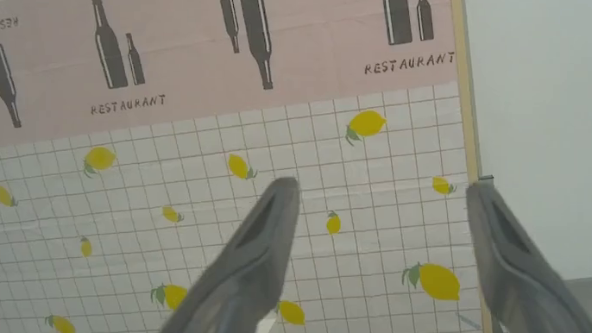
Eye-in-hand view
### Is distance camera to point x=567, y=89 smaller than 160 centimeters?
yes

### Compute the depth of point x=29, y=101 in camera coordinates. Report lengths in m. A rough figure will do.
1.00

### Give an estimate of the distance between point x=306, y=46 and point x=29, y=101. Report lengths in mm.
619

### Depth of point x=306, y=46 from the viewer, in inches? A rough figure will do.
32

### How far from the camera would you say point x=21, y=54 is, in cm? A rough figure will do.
98

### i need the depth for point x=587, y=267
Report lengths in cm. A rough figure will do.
92

